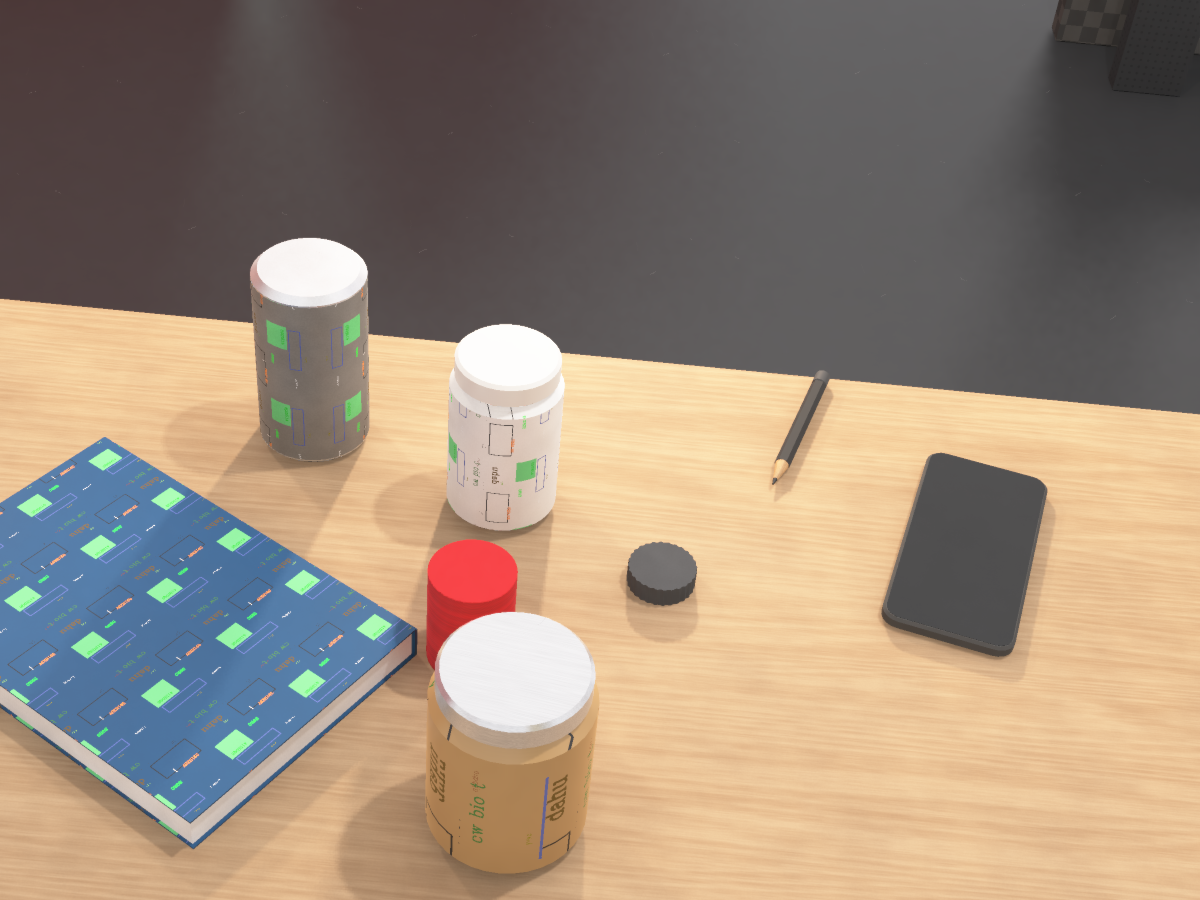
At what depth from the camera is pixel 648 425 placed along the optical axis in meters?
1.089

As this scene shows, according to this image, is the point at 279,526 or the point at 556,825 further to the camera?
the point at 279,526

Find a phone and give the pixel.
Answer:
[966, 555]

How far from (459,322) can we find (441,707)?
6.116 feet

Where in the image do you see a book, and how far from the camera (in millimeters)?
[174,639], 895 millimeters

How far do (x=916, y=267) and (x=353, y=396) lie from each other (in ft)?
6.349

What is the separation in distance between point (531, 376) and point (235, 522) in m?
0.186

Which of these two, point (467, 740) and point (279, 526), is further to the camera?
point (279, 526)

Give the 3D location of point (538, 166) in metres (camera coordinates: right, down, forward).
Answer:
(-0.105, -0.486, 2.963)

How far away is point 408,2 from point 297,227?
81.6cm

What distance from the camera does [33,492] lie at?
3.181 ft

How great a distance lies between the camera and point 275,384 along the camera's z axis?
100.1 centimetres

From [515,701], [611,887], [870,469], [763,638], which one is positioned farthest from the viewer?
[870,469]

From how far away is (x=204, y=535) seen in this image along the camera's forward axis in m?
0.954

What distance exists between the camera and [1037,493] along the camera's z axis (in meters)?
1.055

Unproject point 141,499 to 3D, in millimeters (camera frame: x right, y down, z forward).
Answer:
(-258, 28, 972)

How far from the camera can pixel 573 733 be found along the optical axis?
77.8 centimetres

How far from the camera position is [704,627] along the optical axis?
959mm

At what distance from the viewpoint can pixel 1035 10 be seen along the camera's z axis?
3574mm
